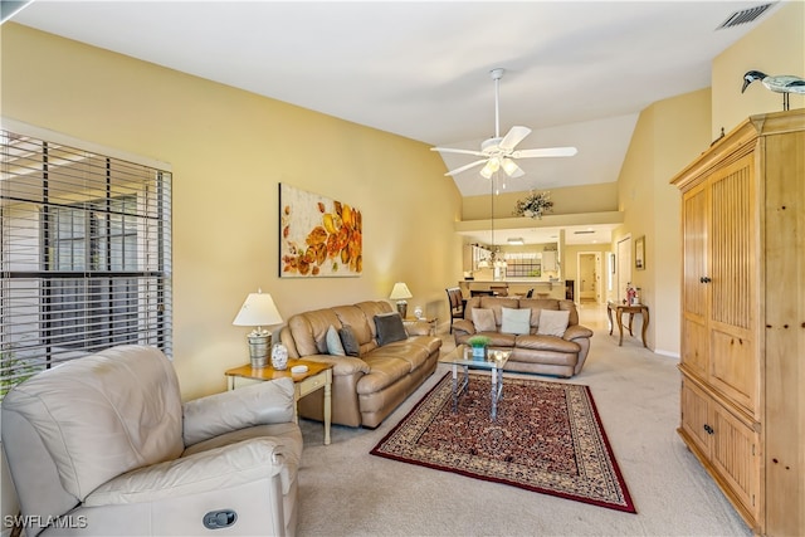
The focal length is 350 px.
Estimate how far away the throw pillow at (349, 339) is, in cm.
351.0
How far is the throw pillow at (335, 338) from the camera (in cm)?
336.1
